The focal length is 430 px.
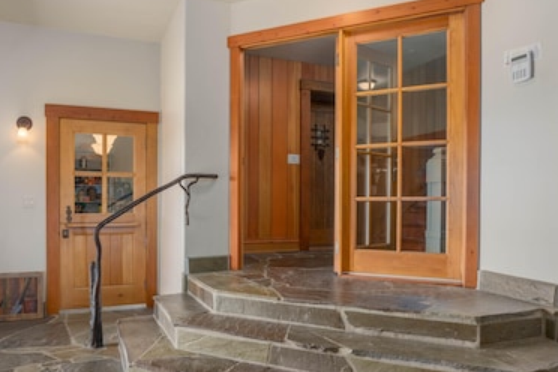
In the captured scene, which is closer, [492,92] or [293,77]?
[492,92]

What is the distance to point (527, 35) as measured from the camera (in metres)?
3.00

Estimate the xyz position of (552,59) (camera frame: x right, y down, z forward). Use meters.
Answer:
(1.63, -0.75, 2.85)

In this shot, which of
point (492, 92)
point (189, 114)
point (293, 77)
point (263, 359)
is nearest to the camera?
point (263, 359)

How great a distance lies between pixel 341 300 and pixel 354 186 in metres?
1.23

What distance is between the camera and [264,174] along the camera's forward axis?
5230 mm

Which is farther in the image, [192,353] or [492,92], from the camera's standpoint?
[492,92]

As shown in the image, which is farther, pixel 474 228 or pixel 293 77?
pixel 293 77

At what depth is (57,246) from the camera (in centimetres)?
421

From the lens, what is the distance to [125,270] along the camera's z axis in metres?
4.46

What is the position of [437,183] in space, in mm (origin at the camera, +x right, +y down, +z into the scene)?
(1192, -4, 3470)

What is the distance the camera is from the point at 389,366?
2.29 metres

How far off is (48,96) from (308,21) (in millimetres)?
2680

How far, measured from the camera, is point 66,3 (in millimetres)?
3814

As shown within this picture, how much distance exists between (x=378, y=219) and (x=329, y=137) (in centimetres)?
233

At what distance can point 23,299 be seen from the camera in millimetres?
4015

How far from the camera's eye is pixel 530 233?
2907mm

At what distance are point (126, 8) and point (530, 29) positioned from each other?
319 centimetres

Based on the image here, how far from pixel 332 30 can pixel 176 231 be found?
2196mm

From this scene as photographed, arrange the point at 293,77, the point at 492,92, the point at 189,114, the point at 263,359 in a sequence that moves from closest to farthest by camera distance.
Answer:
the point at 263,359, the point at 492,92, the point at 189,114, the point at 293,77

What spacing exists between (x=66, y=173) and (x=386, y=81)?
3.19 m

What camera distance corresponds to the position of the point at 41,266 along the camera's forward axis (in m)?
4.15

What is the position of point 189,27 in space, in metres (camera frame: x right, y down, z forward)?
(-0.79, -1.36, 3.80)
